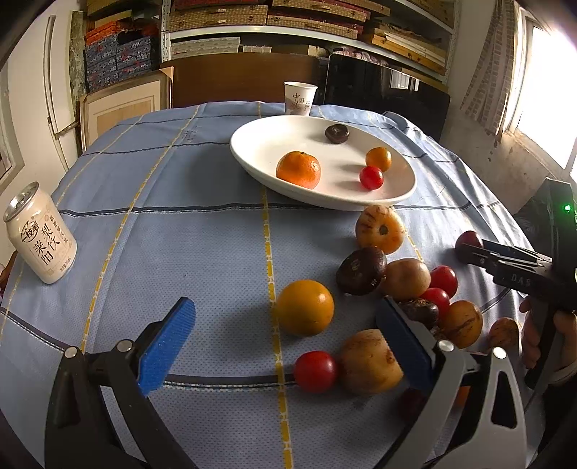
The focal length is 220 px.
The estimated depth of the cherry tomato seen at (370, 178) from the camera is 9.8 in.
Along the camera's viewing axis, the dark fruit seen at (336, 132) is 13.5 in out.
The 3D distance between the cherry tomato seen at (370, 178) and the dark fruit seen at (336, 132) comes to 5.7 in.
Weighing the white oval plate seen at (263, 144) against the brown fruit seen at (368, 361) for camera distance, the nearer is the brown fruit.
